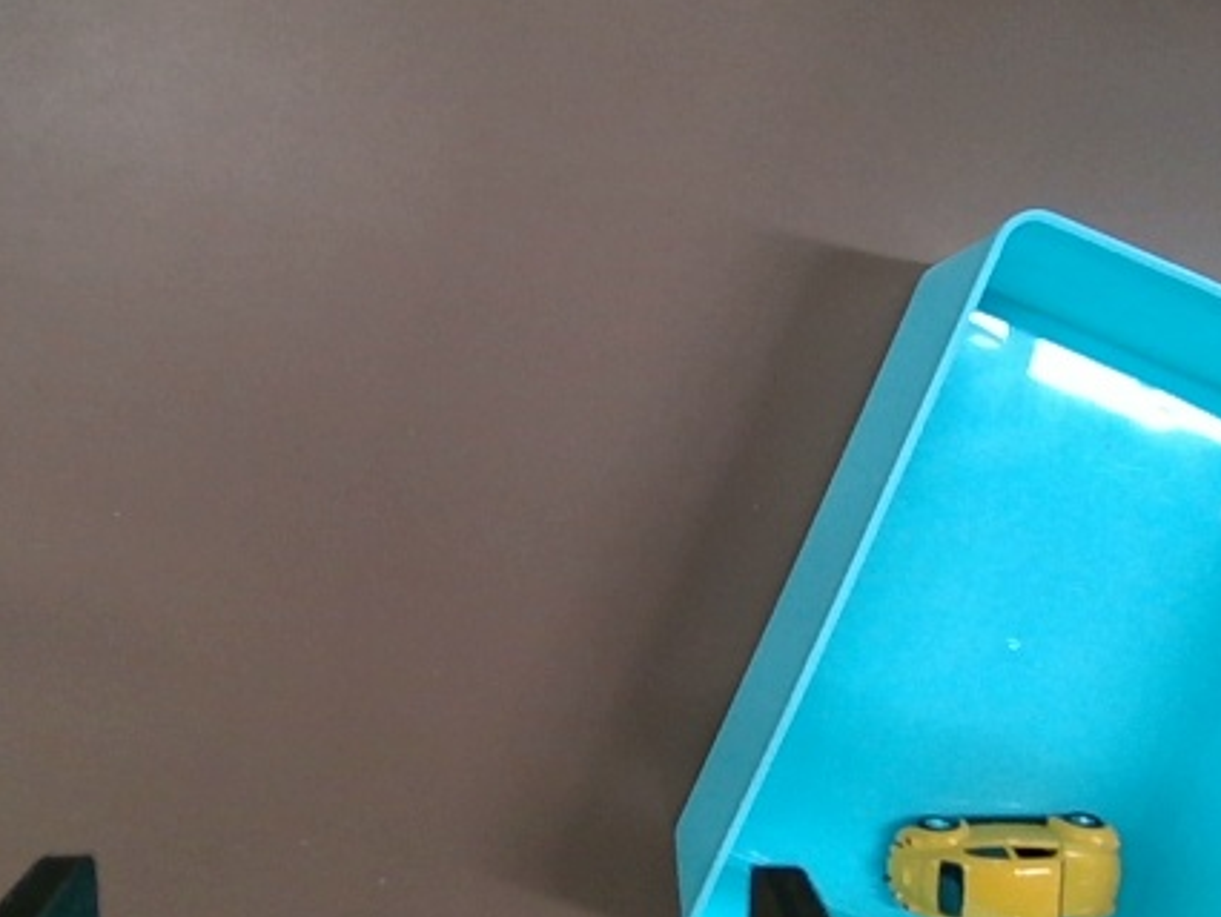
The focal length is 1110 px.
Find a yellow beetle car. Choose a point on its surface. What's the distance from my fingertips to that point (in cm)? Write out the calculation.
Where the fingertips would meet: at (432, 889), depth ≈ 16.4 cm
Yellow beetle car: at (1001, 872), depth ≈ 49.9 cm
Forward = object depth - fingertip depth = 49.9 - 16.4 = 33.5 cm
Right of the fingertips ≈ 23.5 cm
Down from the fingertips ≈ 11.5 cm
Total distance = √(forward² + right² + down²) = √(33.5² + 23.5² + 11.5²) = 42.5 cm
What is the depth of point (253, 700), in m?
0.530
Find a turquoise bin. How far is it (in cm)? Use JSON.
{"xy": [812, 629], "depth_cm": 43.7}
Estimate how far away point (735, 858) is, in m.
0.535
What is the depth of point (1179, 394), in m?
0.507
